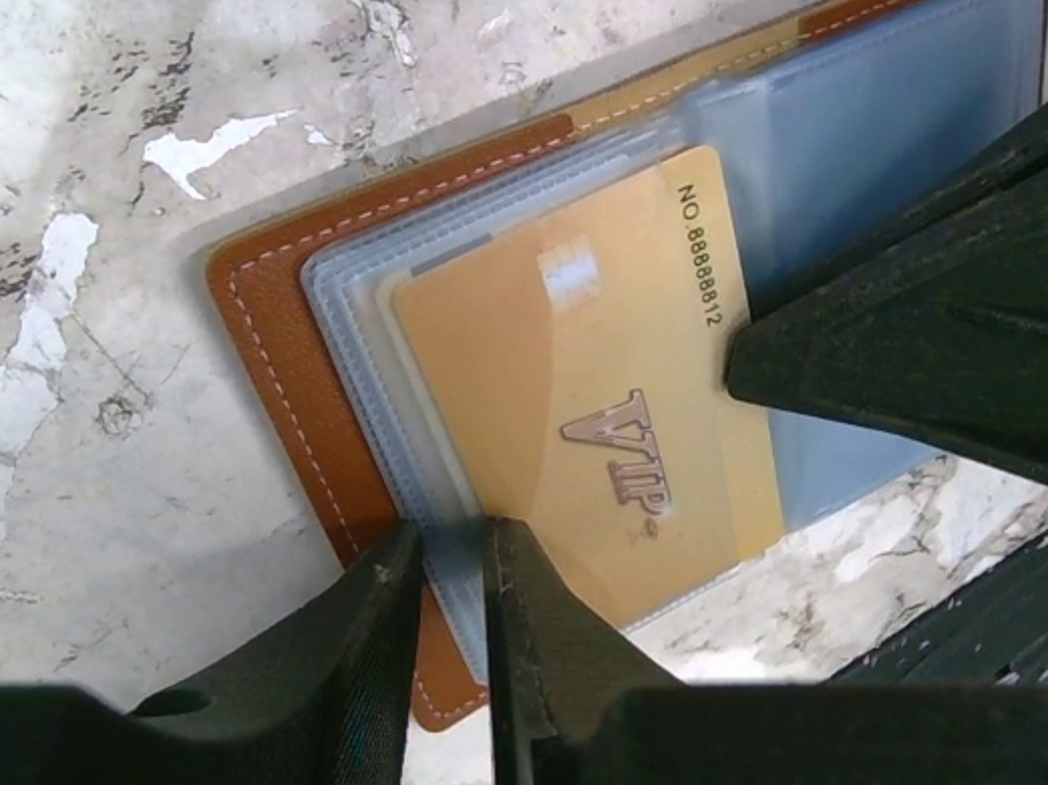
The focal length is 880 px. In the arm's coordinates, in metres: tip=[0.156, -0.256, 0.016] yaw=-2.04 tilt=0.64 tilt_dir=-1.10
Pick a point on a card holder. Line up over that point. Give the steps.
Card holder: at (678, 103)
Where the gripper would land: (449, 531)
Error right in the image: about 0.041 m
Error up in the image: about 0.070 m
Image right, in the arm's axes = (cos(yaw), sin(yaw)) = (cos(-2.04), sin(-2.04)) = (-0.452, -0.892)
Image up, in the arm's axes = (-sin(yaw), cos(yaw)) = (0.892, -0.452)
Move = error right * image right + error up * image up = 0.041 * (-0.452, -0.892) + 0.070 * (0.892, -0.452) = (0.044, -0.068) m
Target = tip + move = (0.156, -0.256) + (0.044, -0.068) = (0.200, -0.324) m
Distance to move = sqrt(0.044^2 + (-0.068)^2) = 0.081 m
Lined up before moving (within 0.02 m)? 0.081 >= 0.02, so no
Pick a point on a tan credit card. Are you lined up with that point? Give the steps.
Tan credit card: at (572, 325)
Where the gripper would land: (449, 531)
Error right in the image: about 0.020 m
Error up in the image: about 0.036 m
Image right, in the arm's axes = (cos(yaw), sin(yaw)) = (cos(-2.04), sin(-2.04)) = (-0.452, -0.892)
Image up, in the arm's axes = (-sin(yaw), cos(yaw)) = (0.892, -0.452)
Move = error right * image right + error up * image up = 0.020 * (-0.452, -0.892) + 0.036 * (0.892, -0.452) = (0.023, -0.034) m
Target = tip + move = (0.156, -0.256) + (0.023, -0.034) = (0.179, -0.290) m
Distance to move = sqrt(0.023^2 + (-0.034)^2) = 0.041 m
Lined up (within 0.02 m)? 0.041 >= 0.02, so no
